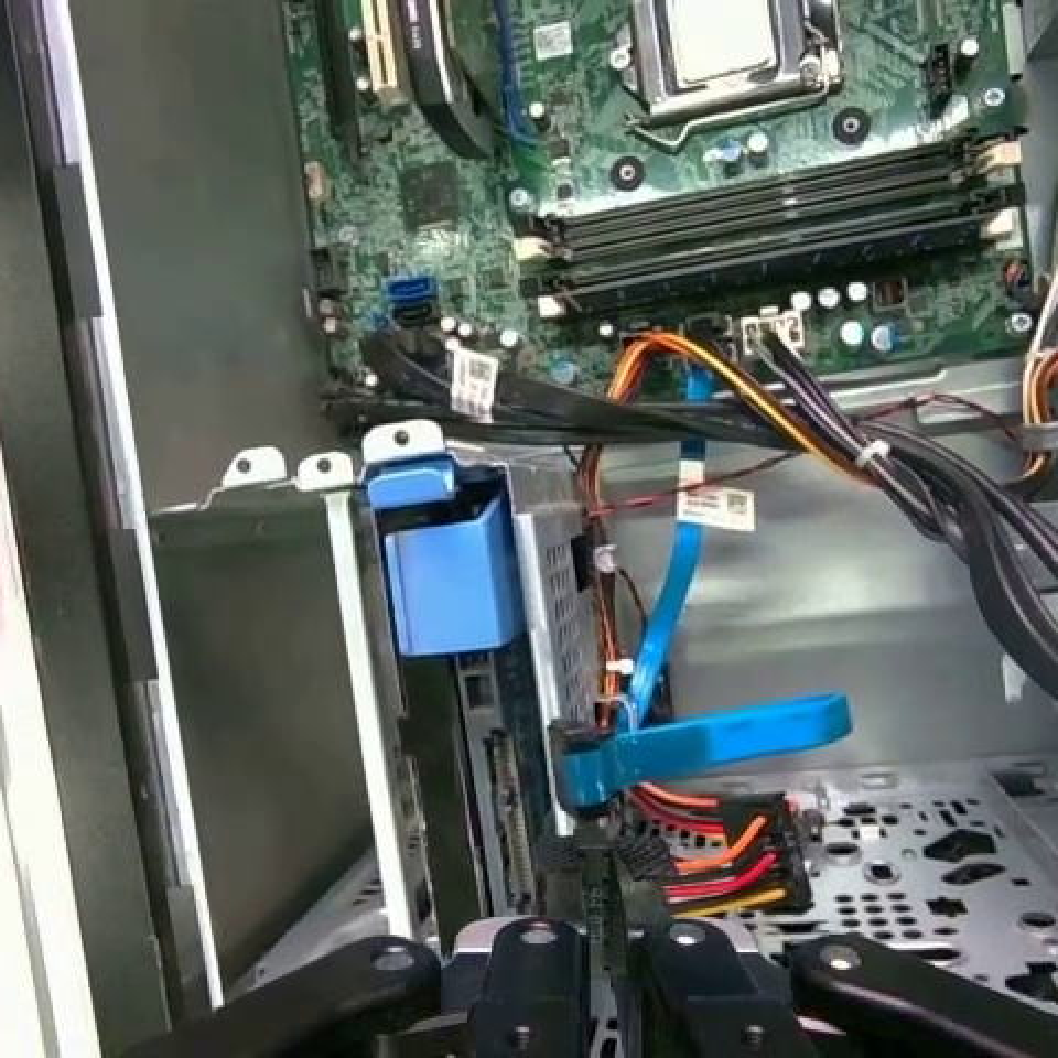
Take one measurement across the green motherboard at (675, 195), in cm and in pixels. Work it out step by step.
True size ≈ 24.3 cm
Edge pixels: (307, 195), (1021, 195)
Size in the image = 1021 − 307 = 714 px
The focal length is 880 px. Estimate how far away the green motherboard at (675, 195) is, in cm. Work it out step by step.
Distance from the camera = focal length × true size / size in the image = 880 × 24.3 / 714 = 29.9 cm
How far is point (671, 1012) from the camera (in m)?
0.096
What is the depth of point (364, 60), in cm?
31.6
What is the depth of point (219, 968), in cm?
18.9
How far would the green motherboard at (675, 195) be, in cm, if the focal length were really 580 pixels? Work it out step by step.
Distance from the camera = focal length × true size / size in the image = 580 × 24.3 / 714 = 19.7 cm
